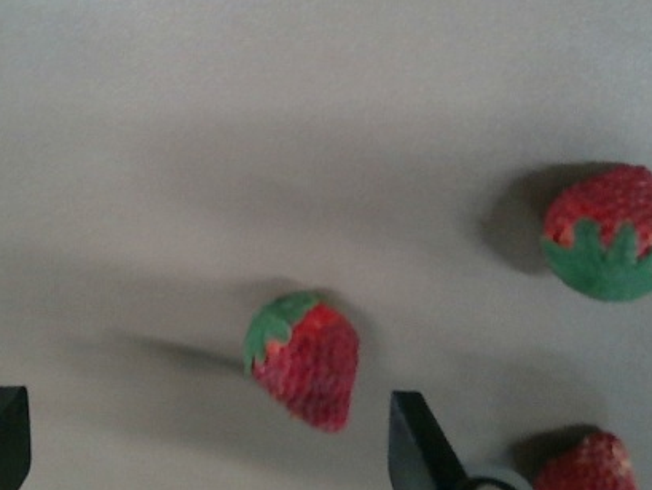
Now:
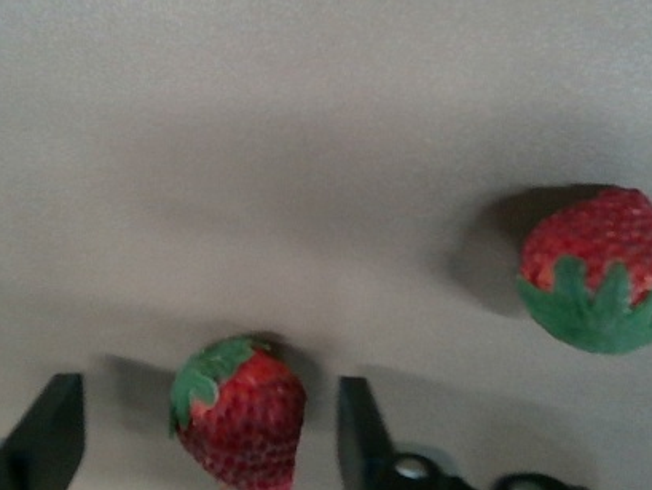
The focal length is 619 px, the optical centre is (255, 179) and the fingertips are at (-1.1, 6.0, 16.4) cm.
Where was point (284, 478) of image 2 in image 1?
[343, 406]
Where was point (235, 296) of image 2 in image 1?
[292, 259]
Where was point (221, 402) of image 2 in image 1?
[293, 341]
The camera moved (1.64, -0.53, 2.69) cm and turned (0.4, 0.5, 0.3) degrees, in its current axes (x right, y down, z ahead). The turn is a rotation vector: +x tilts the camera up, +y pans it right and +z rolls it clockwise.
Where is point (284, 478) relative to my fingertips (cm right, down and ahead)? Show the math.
Same point in image 1: (343, 406)
Lens distortion: small
With the camera's turn undone = (343, 406) rotated by (-0.4, -0.5, -0.3) degrees = (339, 410)
Shift in y = 410 - 478 = -68 px
Pixels from centre = 410 - 179 = 231 px
Depth = (focal length · move down - pixels from centre · move ahead) / shift = (619 · (-0.53) - 231 · 2.69) / (-68) = (-328.07 - 621.39) / (-68) = -949.46 / (-68) = 14.0 cm
Right of the camera = (x - centre x) · depth / focal length = (284 - 255) · 14.0 / 619 = 0.7 cm
Down from the camera = (y - centre y) · depth / focal length = (478 - 179) · 14.0 / 619 = 6.8 cm
Offset = (right, down, depth) - fingertips = (0.7, 6.8, 14.0) - (-1.1, 6.0, 16.4) = (1.8, 0.8, -2.4) cm
Between the fingers? yes
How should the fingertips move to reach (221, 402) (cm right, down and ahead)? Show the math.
Same point in image 1: (293, 341)
Lens distortion: small
With the camera's turn undone = (293, 341) rotated by (-0.4, -0.5, -0.3) degrees = (289, 345)
Shift in x = 289 - 221 = 68 px
Pixels from centre = 289 - 255 = 34 px
Depth = (focal length · move right - pixels from centre · move ahead) / shift = (619 · 1.64 - 34 · 2.69) / 68 = (1015.16 - 91.46) / 68 = 923.7 / 68 = 13.6 cm
Right of the camera = (x - centre x) · depth / focal length = (221 - 255) · 13.6 / 619 = -0.7 cm
Down from the camera = (y - centre y) · depth / focal length = (402 - 179) · 13.6 / 619 = 4.9 cm
Offset = (right, down, depth) - fingertips = (-0.7, 4.9, 13.6) - (-1.1, 6.0, 16.4) = (0.4, -1.1, -2.8) cm
Between the fingers? maybe
